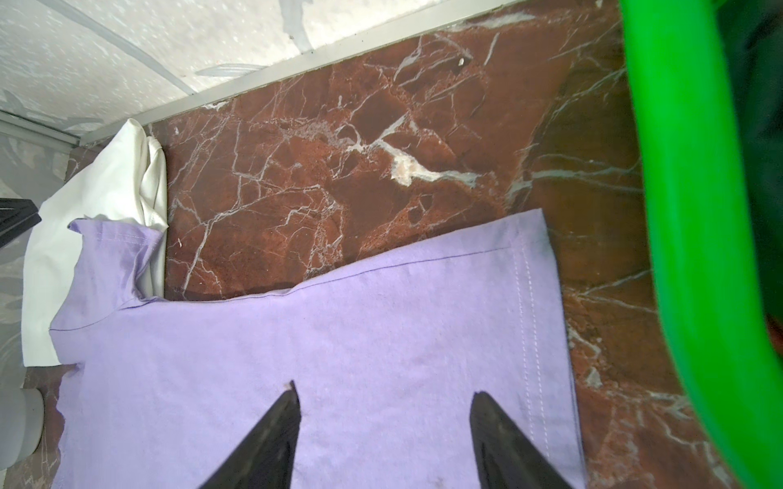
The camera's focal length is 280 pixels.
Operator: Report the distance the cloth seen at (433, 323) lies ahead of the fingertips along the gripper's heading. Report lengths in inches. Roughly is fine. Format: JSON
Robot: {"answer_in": 3}
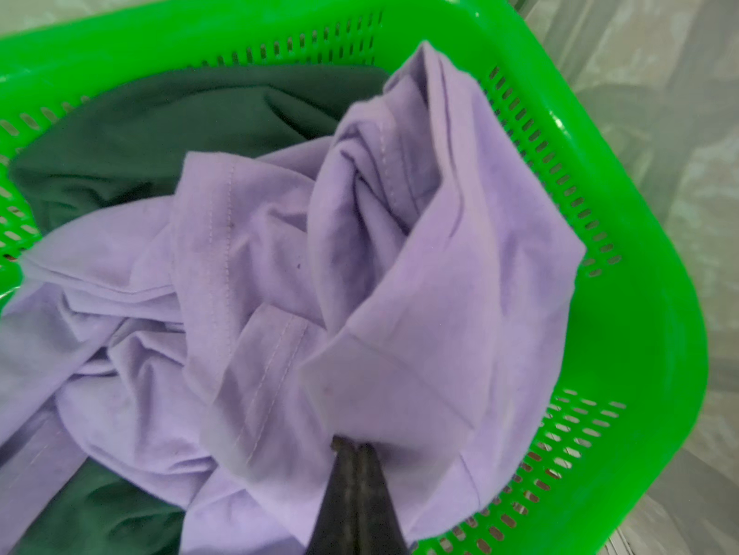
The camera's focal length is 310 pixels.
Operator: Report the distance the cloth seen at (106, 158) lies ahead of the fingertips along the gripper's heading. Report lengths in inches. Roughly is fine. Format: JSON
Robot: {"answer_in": 3}
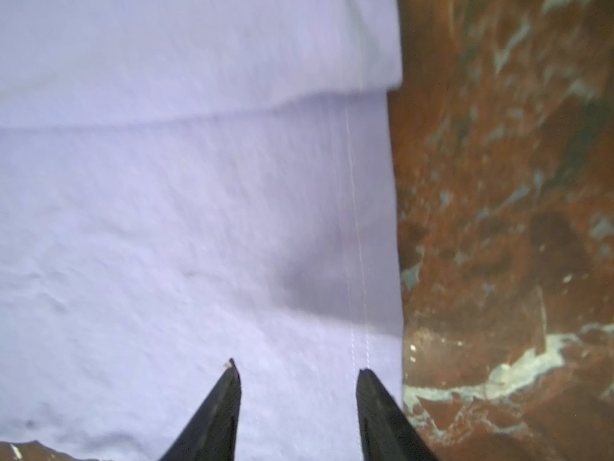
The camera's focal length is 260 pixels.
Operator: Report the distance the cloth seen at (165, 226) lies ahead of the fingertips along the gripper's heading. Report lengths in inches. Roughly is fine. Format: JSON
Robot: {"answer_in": 2}
